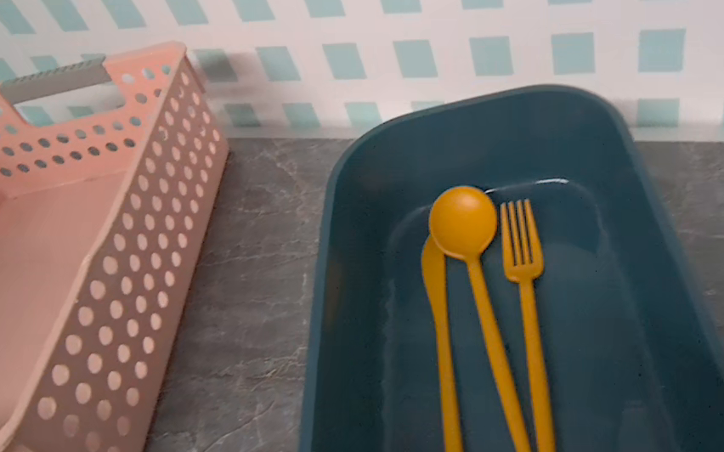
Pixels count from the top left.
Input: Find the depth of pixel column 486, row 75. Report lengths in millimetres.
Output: Depth: 425 millimetres.
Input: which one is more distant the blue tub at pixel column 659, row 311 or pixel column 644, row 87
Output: pixel column 644, row 87
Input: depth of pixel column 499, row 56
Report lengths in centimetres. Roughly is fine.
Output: It's 41 centimetres away.
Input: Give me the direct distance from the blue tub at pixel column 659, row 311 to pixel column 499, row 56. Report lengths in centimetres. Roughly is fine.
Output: I'd say 23 centimetres.
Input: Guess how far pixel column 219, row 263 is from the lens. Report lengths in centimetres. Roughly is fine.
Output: 42 centimetres from the camera.
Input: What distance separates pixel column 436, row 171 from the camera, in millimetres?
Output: That's 354 millimetres.
